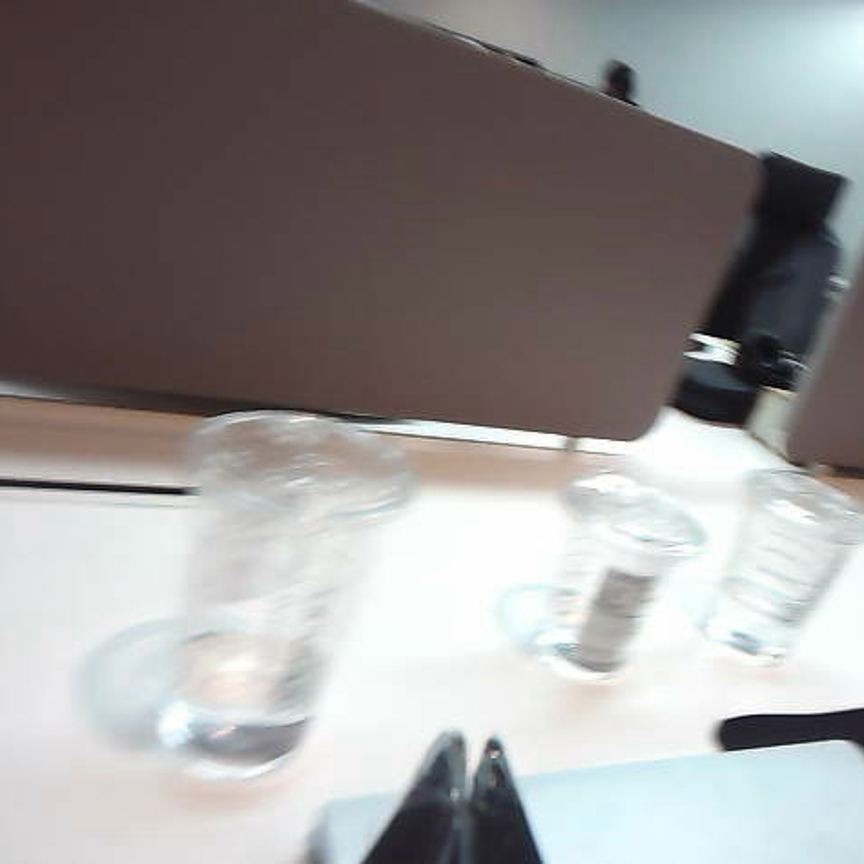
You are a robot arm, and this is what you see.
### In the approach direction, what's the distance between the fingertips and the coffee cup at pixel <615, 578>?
around 32.5 cm

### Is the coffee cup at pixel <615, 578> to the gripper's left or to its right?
right

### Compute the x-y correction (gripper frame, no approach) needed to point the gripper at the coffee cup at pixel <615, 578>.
4.3 cm right, 23.1 cm down

